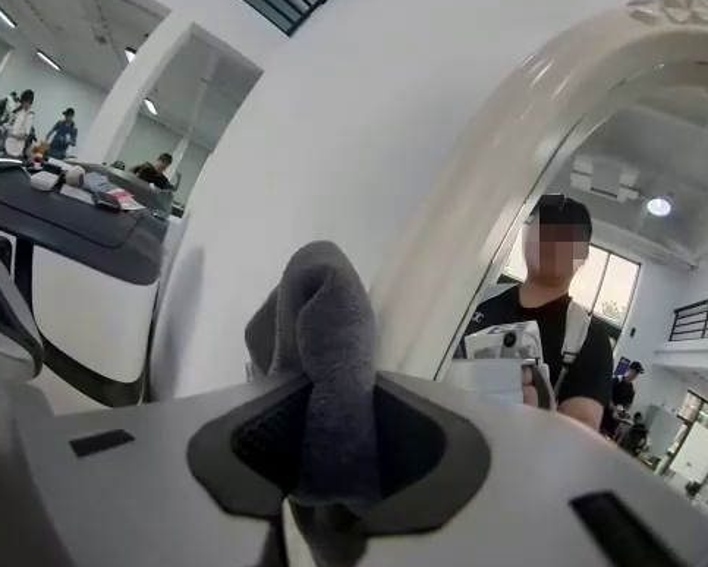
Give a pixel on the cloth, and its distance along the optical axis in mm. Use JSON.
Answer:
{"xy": [320, 324], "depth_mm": 95}

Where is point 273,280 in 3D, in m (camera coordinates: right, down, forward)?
(-0.106, -0.003, 0.281)

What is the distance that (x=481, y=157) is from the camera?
0.321 ft

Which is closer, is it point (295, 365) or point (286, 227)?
point (295, 365)

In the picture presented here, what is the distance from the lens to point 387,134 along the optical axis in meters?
0.210

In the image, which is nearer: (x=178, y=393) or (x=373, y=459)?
(x=373, y=459)

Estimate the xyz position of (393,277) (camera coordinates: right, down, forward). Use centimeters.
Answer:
(2.1, -0.3, 11.8)

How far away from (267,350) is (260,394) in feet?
0.188

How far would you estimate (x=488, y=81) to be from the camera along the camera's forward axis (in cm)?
14.1

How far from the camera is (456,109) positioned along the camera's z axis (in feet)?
0.527

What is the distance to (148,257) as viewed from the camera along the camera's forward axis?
0.388m

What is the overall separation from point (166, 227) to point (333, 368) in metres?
0.664

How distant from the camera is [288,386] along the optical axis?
83mm

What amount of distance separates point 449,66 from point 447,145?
0.124 meters

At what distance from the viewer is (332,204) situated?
243 millimetres

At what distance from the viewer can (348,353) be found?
9.1 centimetres

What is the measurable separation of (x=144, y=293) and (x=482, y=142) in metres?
0.635

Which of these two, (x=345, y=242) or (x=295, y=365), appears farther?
(x=345, y=242)
